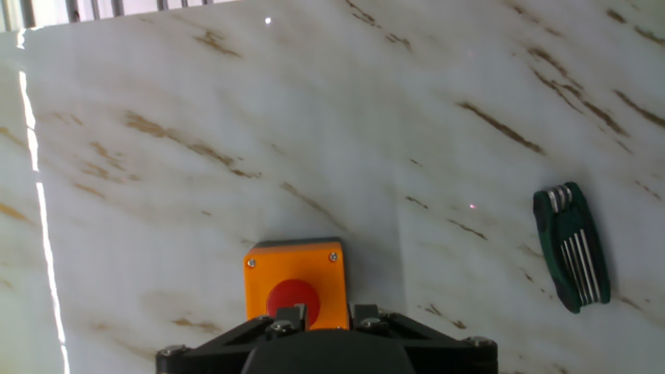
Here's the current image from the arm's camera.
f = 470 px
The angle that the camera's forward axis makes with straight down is 3°.
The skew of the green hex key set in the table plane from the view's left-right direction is 74°.
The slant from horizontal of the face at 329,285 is 3°.
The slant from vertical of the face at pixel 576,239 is 84°.
